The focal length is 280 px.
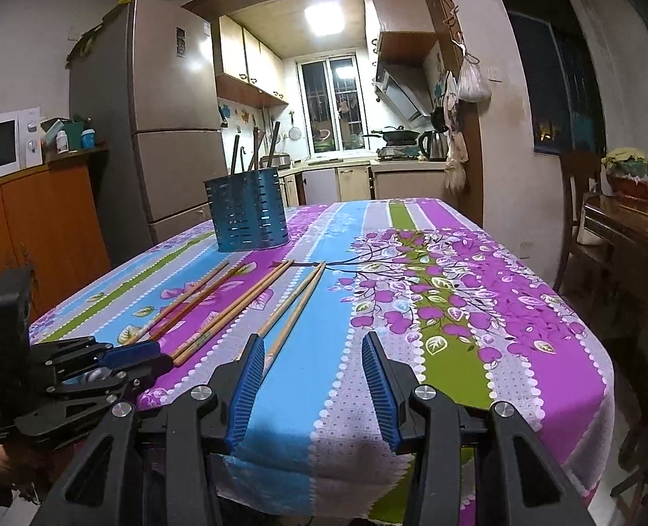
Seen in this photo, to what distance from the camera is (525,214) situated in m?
1.250

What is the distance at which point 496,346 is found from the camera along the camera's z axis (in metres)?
0.176

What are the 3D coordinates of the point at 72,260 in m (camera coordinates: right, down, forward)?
(-0.913, -0.012, 0.707)

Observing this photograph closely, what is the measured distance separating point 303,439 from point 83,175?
118.1 cm

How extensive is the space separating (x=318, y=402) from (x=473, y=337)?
0.130 m

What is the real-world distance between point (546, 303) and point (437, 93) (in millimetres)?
2048

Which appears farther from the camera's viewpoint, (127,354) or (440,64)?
(440,64)

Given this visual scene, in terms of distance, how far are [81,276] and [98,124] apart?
657 mm

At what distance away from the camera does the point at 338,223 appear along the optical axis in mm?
579

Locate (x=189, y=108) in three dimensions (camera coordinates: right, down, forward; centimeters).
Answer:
(-59.0, -69.7, 99.6)

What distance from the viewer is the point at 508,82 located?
3.277ft

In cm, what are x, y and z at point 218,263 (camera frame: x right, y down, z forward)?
(-17.7, 0.1, 44.5)

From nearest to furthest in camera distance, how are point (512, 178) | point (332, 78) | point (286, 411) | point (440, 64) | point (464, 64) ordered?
point (286, 411)
point (464, 64)
point (512, 178)
point (440, 64)
point (332, 78)

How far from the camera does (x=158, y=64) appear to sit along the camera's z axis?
761 mm

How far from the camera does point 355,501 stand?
0.125 metres

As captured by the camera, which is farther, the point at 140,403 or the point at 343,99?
the point at 343,99

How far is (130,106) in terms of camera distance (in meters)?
0.714

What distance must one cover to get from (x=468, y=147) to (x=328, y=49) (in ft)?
8.908

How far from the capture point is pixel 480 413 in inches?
2.54

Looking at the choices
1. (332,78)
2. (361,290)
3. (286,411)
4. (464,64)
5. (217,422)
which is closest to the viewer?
(217,422)

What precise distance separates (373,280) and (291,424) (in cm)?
20.1

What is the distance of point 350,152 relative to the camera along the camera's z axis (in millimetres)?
3392

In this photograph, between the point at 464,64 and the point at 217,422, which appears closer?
the point at 217,422
